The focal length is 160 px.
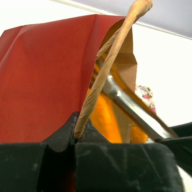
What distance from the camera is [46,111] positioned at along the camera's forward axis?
0.546 ft

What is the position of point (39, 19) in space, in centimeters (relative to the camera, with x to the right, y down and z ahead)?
(-17.2, -23.5, 47.0)

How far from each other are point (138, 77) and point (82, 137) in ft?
1.616

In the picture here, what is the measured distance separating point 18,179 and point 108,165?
1.7 centimetres

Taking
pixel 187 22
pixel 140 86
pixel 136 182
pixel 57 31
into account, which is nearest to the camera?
pixel 136 182

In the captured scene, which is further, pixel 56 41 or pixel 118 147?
pixel 56 41

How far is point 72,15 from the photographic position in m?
0.534

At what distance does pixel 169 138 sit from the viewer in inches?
8.07

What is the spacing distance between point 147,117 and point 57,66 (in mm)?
133

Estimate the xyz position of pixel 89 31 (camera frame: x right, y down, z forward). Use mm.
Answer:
(-8, -75, 181)

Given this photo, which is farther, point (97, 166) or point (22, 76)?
point (22, 76)

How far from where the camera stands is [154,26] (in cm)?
71.6

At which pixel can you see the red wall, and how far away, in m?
[33,80], 0.184 m

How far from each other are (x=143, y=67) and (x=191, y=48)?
1.209 feet

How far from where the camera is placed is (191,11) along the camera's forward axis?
0.665 metres

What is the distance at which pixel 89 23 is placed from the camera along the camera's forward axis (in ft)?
0.606

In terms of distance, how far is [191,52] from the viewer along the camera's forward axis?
0.762m

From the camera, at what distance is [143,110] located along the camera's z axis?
0.701 feet
